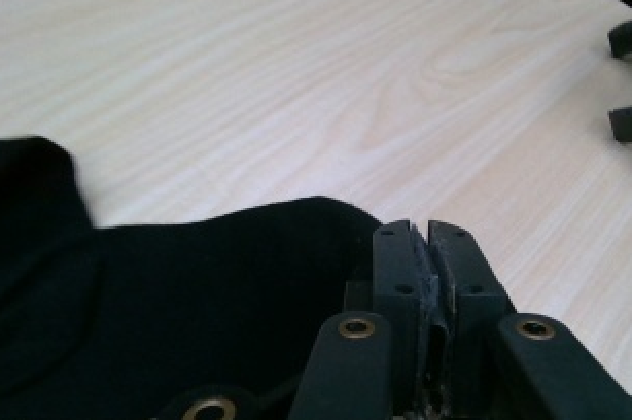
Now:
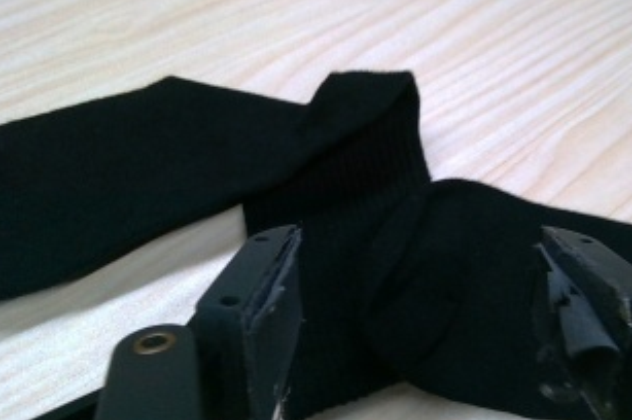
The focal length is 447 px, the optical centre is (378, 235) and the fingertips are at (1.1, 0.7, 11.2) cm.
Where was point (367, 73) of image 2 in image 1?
out of view
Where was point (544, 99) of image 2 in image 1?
[230, 142]
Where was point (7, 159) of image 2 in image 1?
out of view
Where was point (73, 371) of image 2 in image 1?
out of view
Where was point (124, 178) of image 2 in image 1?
out of view
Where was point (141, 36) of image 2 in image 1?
out of view
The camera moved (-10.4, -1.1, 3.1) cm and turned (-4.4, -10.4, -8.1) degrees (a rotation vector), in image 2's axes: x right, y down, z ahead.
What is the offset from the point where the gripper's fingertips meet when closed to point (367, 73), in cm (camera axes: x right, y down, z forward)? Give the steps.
In image 1: out of view, so can't triangulate
Depth by eye ≈ 17.4 cm
Right of the camera = (x − centre x) × depth / focal length = (367 − 378) × 17.4 / 447 = -0.4 cm
Down from the camera = (y − centre y) × depth / focal length = (73 − 235) × 17.4 / 447 = -6.3 cm
Offset = (right, down, depth) − fingertips = (-0.4, -6.3, 17.4) − (1.1, 0.7, 11.2) = (-1.5, -7.0, 6.2) cm
Would closing now pinch that exact spot? no
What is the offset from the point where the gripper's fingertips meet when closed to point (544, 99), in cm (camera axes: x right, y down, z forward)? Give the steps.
In image 1: (230, 142)
Lens distortion: small
With the camera's turn undone = (230, 142) rotated by (4.4, 10.4, 8.1) degrees = (330, 96)
Shift in x = 330 − 544 = -214 px
Pixels from centre = 330 − 378 = -48 px
Depth = (focal length × move right − pixels from centre × move ahead) / shift = (447 × (-10.4) − (-48) × 3.1) / (-214) = (-4648.8 − (-148.8)) / (-214) = -4500 / (-214) = 21.0 cm
Right of the camera = (x − centre x) × depth / focal length = (544 − 378) × 21.0 / 447 = 7.8 cm
Down from the camera = (y − centre y) × depth / focal length = (99 − 235) × 21.0 / 447 = -6.4 cm
Offset = (right, down, depth) − fingertips = (7.8, -6.4, 21.0) − (1.1, 0.7, 11.2) = (6.7, -7.1, 9.8) cm
Would closing now pinch that exact spot? no
